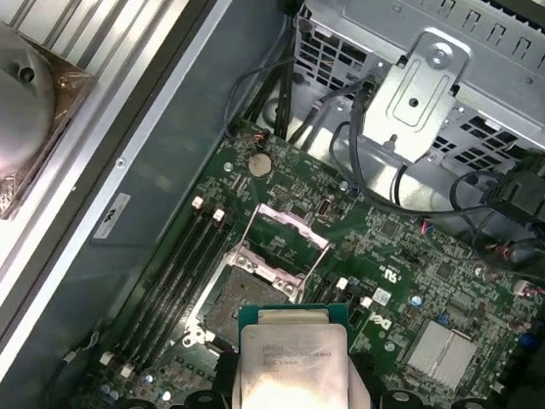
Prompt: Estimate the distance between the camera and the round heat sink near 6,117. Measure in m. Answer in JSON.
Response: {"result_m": 0.316}

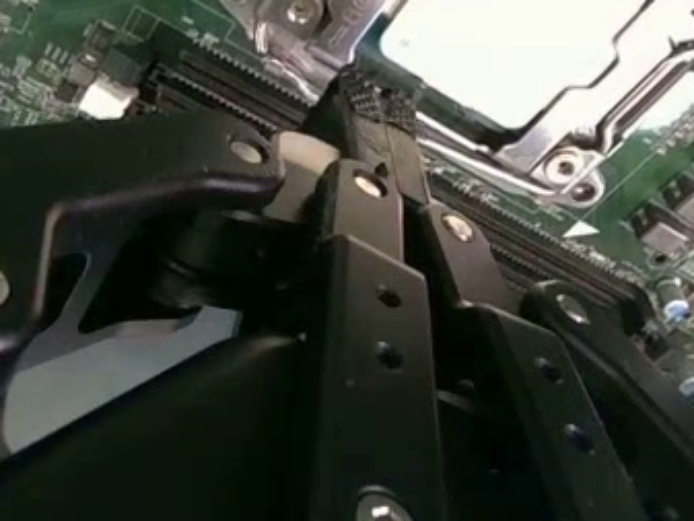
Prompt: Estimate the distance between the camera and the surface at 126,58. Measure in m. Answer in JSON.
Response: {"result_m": 0.152}

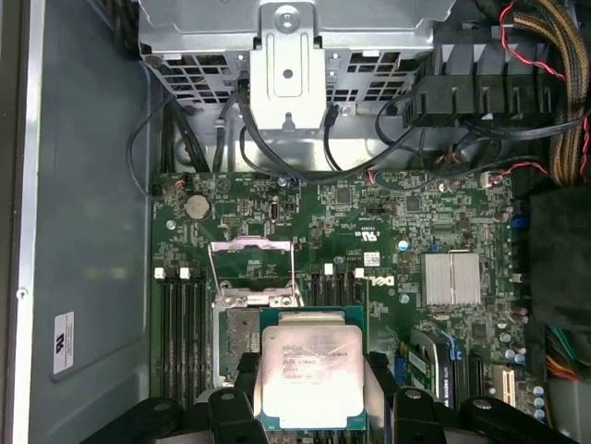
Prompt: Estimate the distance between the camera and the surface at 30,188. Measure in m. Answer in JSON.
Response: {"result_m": 0.162}

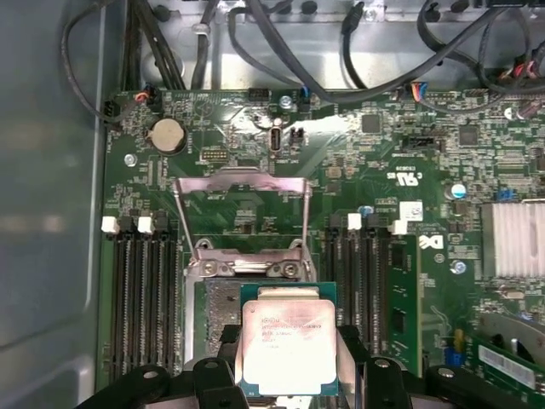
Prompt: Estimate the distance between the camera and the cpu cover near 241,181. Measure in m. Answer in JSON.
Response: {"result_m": 0.202}

